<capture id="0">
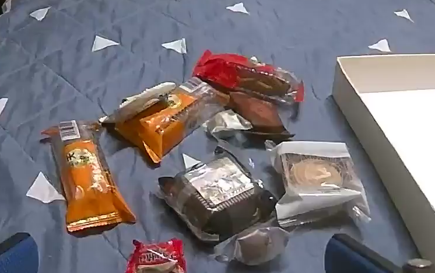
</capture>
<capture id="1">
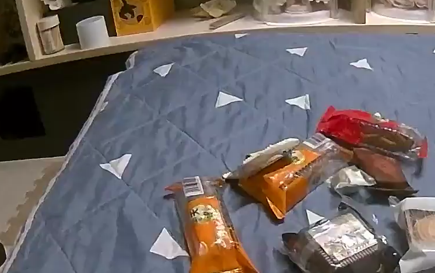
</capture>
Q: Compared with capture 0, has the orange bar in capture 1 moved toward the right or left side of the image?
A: Right.
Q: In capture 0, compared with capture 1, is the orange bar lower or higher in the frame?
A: Higher.
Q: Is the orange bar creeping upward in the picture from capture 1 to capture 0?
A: Yes.
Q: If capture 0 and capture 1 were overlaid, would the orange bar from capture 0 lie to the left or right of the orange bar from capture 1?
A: Left.
